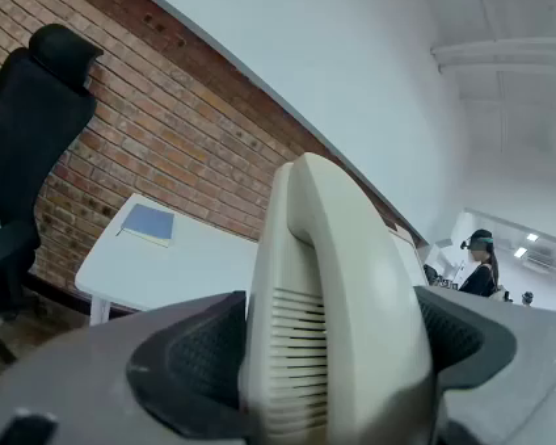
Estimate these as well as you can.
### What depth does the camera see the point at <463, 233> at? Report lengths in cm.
About 218 centimetres

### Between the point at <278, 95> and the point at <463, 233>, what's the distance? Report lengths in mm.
About 3216 millimetres

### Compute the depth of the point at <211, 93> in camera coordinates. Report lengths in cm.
About 78 centimetres

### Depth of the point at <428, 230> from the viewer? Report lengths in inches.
About 80 inches

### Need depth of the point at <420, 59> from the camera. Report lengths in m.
About 0.97 metres

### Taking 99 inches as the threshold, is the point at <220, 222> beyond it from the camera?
No

